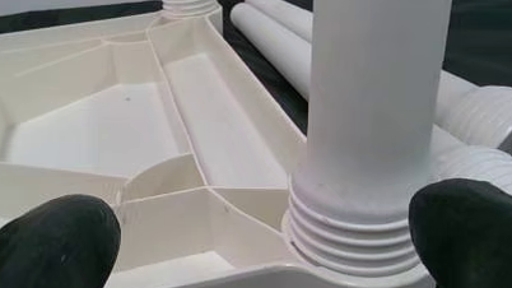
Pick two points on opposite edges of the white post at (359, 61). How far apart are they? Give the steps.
Real size: about 3.7 cm
Edges: (314, 57), (439, 69)
Apparent size = sqrt((439 - 314)^2 + (69 - 57)^2) = 126 px
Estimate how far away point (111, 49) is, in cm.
40.9
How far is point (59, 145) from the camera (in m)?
0.331
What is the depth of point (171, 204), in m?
0.217
